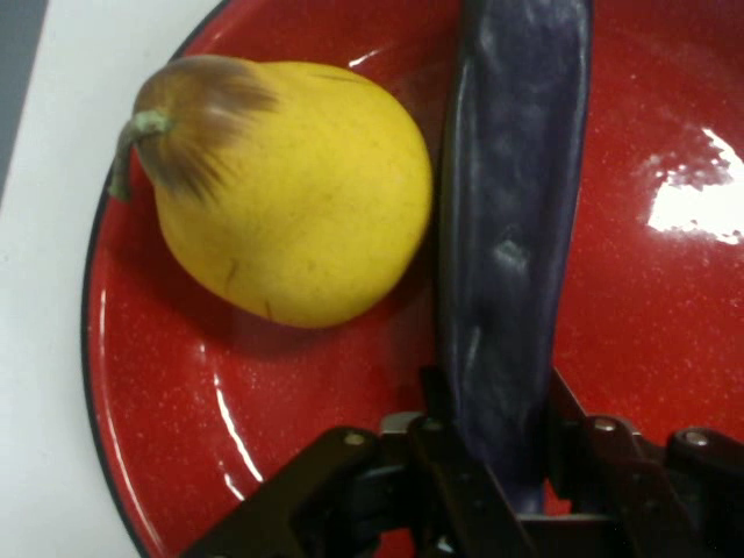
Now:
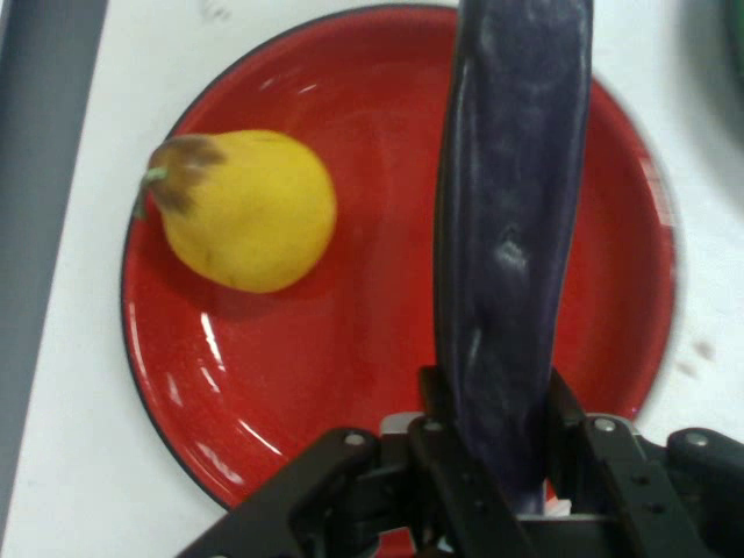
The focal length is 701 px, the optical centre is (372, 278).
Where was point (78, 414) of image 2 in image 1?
[14, 488]
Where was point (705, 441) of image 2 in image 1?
on the gripper
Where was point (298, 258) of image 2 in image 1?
[373, 278]
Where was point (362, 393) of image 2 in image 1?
hidden
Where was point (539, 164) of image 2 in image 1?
moved
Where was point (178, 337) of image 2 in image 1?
[170, 386]
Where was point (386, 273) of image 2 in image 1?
hidden
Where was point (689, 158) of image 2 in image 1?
out of view
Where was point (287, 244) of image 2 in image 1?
[362, 256]
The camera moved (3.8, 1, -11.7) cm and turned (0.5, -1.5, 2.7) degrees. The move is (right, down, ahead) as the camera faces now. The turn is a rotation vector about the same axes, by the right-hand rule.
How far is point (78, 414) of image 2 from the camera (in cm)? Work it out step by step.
Match in image 1: (14, 488)
Lens distortion: small
With the camera's turn undone = (14, 488) rotated by (-0.5, 1.5, -2.7) degrees = (46, 508)
Shift in y = 508 − 414 = 94 px
Pixels from centre = 508 − 278 = 230 px
Depth = (focal length × move down − pixels from centre × move ahead) / shift = (701 × 1 − 230 × (-11.7)) / 94 = (701 − (-2691)) / 94 = 3392 / 94 = 36.1 cm
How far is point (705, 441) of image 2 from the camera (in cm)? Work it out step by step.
Match in image 1: it moves with the camera, so can't triangulate
Estimated depth ≈ 13.8 cm
